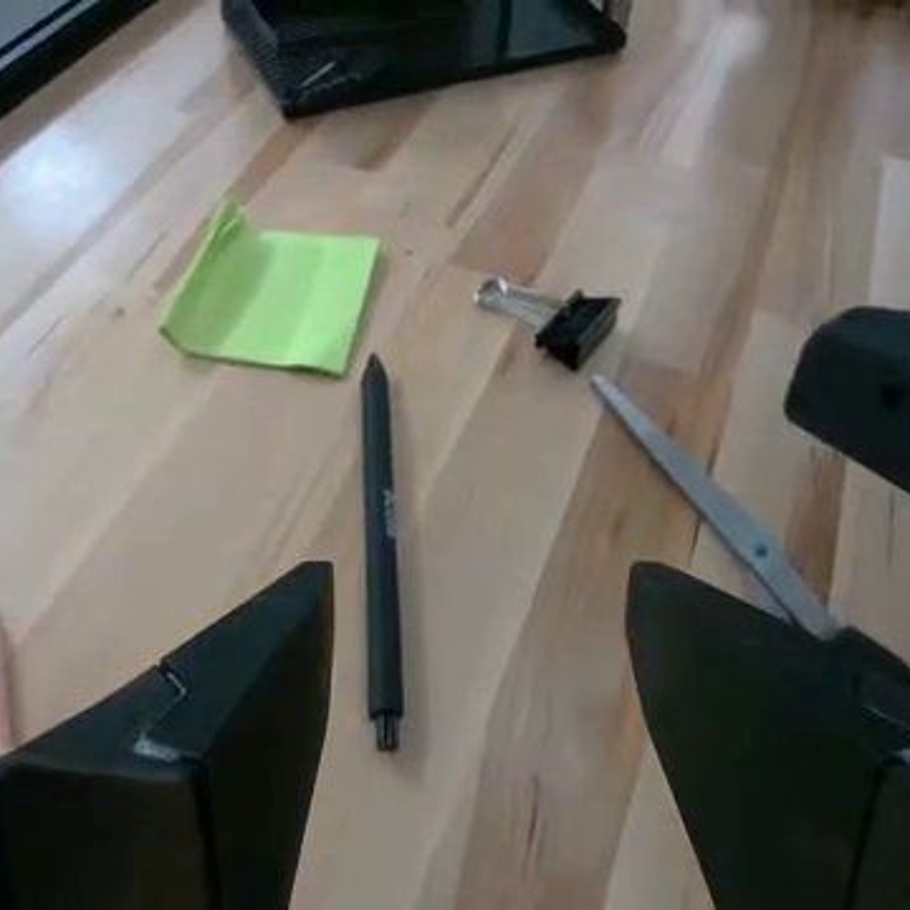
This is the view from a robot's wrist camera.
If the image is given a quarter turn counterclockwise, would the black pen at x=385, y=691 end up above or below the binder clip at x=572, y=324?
below

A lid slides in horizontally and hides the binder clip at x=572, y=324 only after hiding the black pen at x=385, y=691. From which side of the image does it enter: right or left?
left

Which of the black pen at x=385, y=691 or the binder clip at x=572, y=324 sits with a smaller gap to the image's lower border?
the black pen

